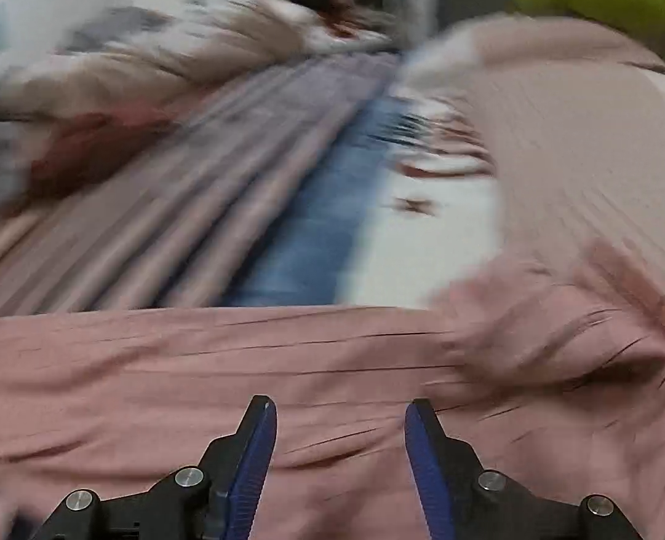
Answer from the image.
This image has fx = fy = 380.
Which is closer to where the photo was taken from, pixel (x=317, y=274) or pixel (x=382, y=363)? pixel (x=382, y=363)
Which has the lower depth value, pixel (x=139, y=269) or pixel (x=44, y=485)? pixel (x=44, y=485)
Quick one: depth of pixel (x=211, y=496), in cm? approximately 6.7 cm
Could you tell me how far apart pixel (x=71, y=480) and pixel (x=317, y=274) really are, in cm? approximately 20.9 cm
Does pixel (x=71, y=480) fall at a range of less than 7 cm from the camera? no
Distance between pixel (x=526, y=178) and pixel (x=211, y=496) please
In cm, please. approximately 27.8 cm
